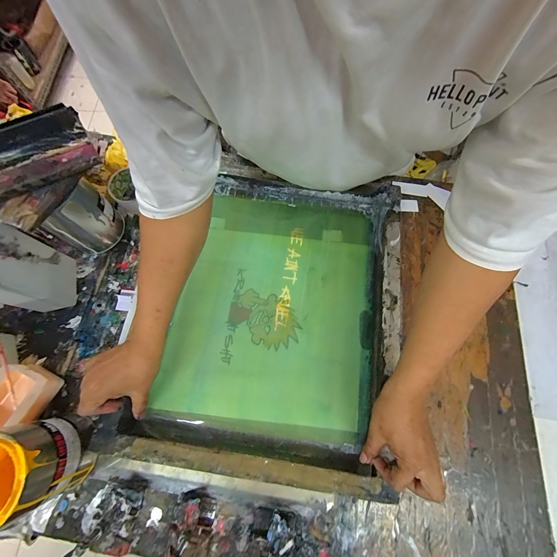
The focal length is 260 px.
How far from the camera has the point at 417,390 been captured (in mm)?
344

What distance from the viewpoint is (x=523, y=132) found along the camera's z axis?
0.221 metres

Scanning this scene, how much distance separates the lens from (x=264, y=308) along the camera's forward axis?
1.645 feet

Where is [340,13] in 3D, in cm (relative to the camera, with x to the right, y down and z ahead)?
(4.1, -17.7, 17.4)

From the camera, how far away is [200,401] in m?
0.448

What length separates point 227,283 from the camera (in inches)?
20.46

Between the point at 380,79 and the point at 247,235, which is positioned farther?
the point at 247,235

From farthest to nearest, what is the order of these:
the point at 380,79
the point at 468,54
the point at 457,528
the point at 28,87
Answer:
the point at 28,87
the point at 457,528
the point at 380,79
the point at 468,54

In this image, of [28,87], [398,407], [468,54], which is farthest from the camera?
[28,87]

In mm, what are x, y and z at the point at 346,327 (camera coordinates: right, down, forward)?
(128, 92, 494)

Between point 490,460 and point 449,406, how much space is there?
9.4cm

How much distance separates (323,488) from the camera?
383 millimetres

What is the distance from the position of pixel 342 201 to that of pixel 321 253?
13.4 cm

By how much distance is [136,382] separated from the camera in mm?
382

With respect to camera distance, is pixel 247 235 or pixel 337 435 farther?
pixel 247 235

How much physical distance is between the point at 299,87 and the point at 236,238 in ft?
1.128

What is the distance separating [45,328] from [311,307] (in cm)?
48.5

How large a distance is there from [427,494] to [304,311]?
308 millimetres

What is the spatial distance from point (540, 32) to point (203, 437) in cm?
57.5

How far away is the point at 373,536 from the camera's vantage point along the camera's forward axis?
39.6 centimetres

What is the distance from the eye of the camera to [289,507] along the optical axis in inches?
16.02

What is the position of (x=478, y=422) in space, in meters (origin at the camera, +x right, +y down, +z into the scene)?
(0.341, 0.246, 0.447)

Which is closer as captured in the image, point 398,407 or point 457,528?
point 398,407
